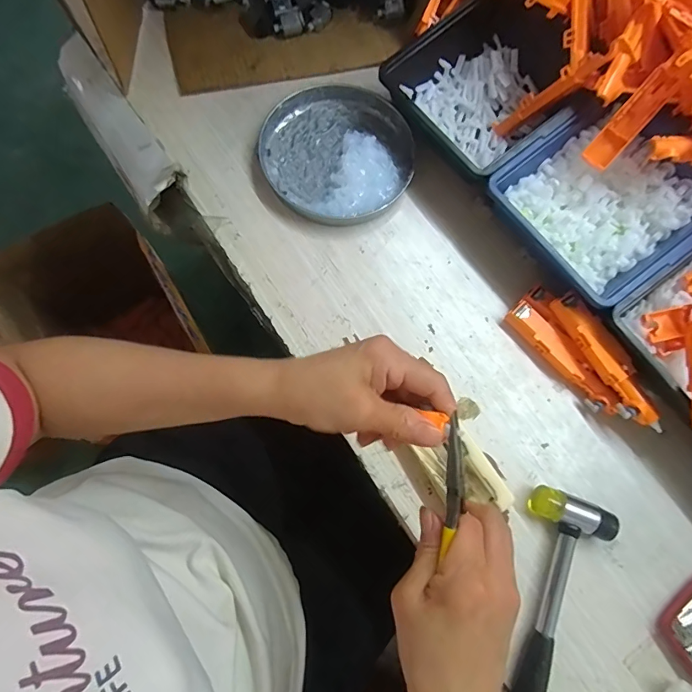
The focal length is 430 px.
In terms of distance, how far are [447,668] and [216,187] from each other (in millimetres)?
402

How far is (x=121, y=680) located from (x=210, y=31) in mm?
539

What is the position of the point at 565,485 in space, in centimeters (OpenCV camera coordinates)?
(18.2, 11.6, 35.6)

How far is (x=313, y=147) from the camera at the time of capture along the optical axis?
0.426 meters

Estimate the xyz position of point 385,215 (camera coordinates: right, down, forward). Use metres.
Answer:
(0.038, -0.124, 0.406)

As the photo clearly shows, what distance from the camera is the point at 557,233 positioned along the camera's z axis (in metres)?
0.372

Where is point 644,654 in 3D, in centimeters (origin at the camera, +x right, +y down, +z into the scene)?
(22.9, 23.7, 32.8)

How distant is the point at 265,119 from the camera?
421mm

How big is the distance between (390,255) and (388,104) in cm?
16.4

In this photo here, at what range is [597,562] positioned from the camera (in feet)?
1.134

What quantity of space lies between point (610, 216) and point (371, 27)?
317 mm

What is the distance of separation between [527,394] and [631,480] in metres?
0.109

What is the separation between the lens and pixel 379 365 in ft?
0.786

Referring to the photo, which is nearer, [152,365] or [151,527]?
[152,365]

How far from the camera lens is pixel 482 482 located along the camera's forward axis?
33.4 cm

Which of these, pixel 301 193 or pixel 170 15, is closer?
pixel 301 193

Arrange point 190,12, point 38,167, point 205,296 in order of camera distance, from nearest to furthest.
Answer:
point 190,12 → point 205,296 → point 38,167

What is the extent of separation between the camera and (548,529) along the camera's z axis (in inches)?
13.62

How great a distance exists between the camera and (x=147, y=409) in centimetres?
28.5

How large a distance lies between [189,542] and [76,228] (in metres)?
0.612

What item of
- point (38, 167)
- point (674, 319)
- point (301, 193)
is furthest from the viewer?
point (38, 167)

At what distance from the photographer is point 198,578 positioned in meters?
0.334

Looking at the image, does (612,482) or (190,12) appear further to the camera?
(190,12)
